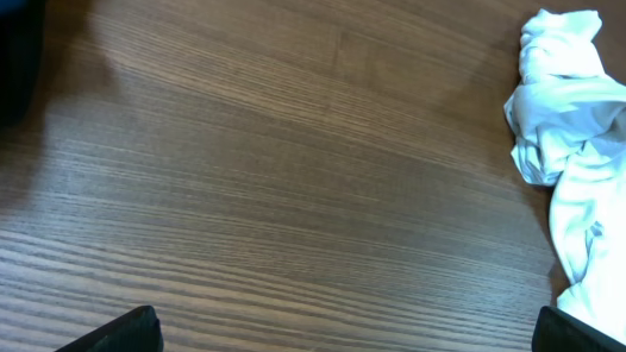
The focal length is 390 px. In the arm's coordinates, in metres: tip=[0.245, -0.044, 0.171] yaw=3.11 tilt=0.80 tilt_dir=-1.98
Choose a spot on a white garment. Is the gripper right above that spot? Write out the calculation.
White garment: pixel (600, 145)
Going straight down, the gripper lands at: (249, 306)
Offset right in the picture ≈ 0.326 m
Offset up in the picture ≈ 0.155 m
Picture right, in the arm's axes = (cos(yaw), sin(yaw)) = (cos(3.11), sin(3.11)) = (-1.000, 0.032)
Picture up, in the arm's axes = (-sin(yaw), cos(yaw)) = (-0.032, -1.000)
Move = offset right × picture right + offset up × picture up = 0.326 × (-1.000, 0.032) + 0.155 × (-0.032, -1.000) = (-0.331, -0.145) m
Target = tip + move = (0.245, -0.044) + (-0.331, -0.145) = (-0.086, -0.189) m
Distance to move = √((-0.331)² + (-0.145)²) = 0.361 m
Lined up (within 0.02 m)? 0.361 ≥ 0.02, so no
